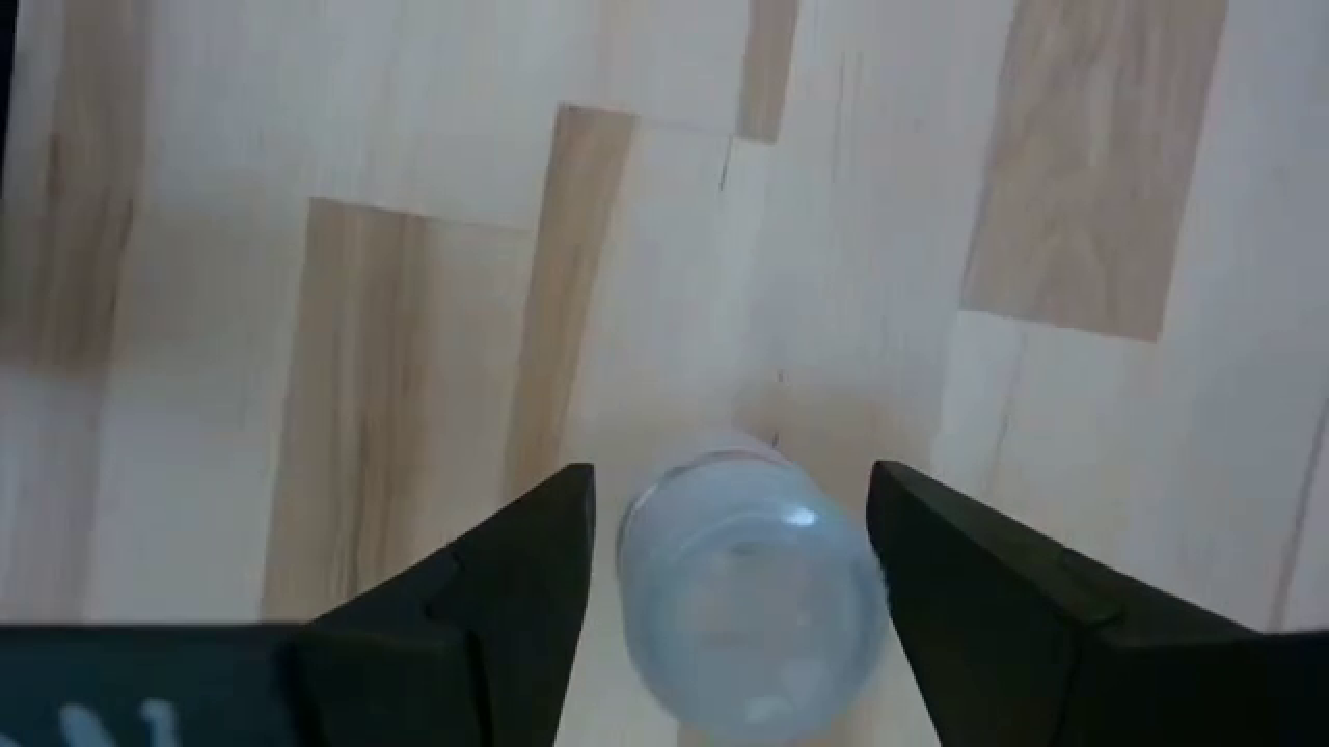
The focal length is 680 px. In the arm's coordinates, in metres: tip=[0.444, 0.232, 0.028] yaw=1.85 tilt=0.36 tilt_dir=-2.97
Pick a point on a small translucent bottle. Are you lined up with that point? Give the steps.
Small translucent bottle: pixel (750, 571)
Going straight down, the gripper lands at: (737, 494)
Error right in the picture: about -0.002 m
Error up in the picture: about -0.004 m
Picture right, in the arm's axes = (cos(yaw), sin(yaw)) = (cos(1.85), sin(1.85)) = (-0.276, 0.961)
Picture up, in the arm's axes = (-sin(yaw), cos(yaw)) = (-0.961, -0.276)
Move = error right * picture right + error up * picture up = -0.002 * (-0.276, 0.961) + (-0.004) * (-0.961, -0.276) = (0.004, -0.001) m
New position = tip + move = (0.444, 0.232) + (0.004, -0.001) = (0.448, 0.231) m
Length of the move = sqrt(0.004^2 + (-0.001)^2) = 0.004 m
Lined up (within 0.02 m)? 0.004 < 0.02, so yes
